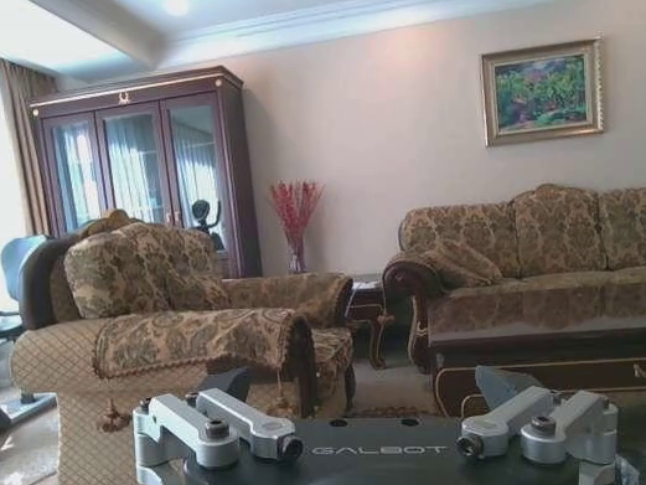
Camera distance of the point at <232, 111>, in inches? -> Around 137.7 inches.
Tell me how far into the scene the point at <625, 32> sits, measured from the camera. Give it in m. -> About 3.236 meters from the camera.
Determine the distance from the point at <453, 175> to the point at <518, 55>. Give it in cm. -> They're about 92.0 centimeters apart.
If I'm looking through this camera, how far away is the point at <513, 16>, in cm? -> It's 336.6 centimeters away.
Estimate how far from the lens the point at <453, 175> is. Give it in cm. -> Maybe 349.5 centimeters.
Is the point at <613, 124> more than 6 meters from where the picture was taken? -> no
